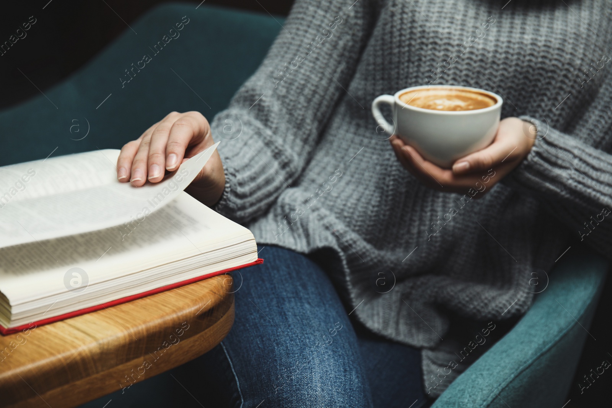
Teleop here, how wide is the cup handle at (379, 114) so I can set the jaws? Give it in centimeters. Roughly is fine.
Approximately 2 centimeters.
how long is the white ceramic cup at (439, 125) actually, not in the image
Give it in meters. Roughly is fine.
Approximately 0.11 meters.
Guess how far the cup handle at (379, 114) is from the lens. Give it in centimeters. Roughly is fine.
Approximately 62 centimeters.
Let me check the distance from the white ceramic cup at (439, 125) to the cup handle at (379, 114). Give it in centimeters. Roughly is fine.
Approximately 9 centimeters.
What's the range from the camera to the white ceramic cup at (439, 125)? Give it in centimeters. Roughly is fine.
Approximately 54 centimeters.
